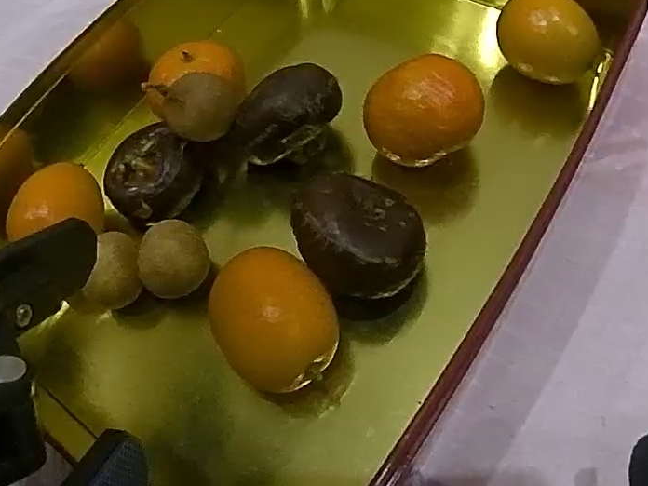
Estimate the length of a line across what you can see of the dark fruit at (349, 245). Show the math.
Physical size ~ 3.5 cm
Opposite edges: (312, 270), (411, 205)
Apparent size = sqrt((411 - 312)**2 + (270 - 205)**2) = 118 px
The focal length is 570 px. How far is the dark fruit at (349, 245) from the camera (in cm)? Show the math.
Distance = focal length * physical size / apparent size = 570 * 3.5 / 118 = 16.9 cm
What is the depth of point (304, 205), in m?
0.162
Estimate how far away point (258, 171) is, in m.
0.207
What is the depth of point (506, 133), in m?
0.208
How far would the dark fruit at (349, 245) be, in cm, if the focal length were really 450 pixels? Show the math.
Distance = focal length * physical size / apparent size = 450 * 3.5 / 118 = 13.3 cm
